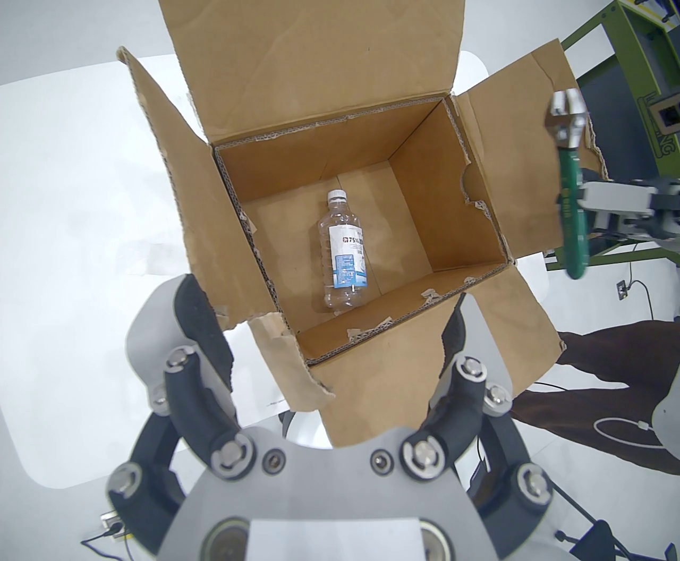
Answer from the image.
The image puts the point at (233,57) at a depth of 0.200 m.
The point at (351,371) has a depth from the camera of 0.249 m.
Weighing the point at (306,90) against the point at (488,29) for camera distance, the nearer is the point at (306,90).
The extra depth of the point at (548,26) over the point at (454,195) is 1.304 m.
The distance between the lens and the point at (246,81) is 0.216 m.
A straight line from the point at (246,81) to the point at (306,90) would be 0.057 m long.
